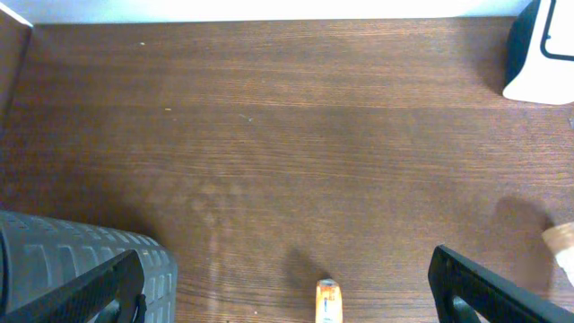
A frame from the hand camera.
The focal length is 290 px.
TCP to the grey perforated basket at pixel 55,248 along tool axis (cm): 6.6
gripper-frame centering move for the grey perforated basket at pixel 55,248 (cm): left by 14.3, then down by 5.4
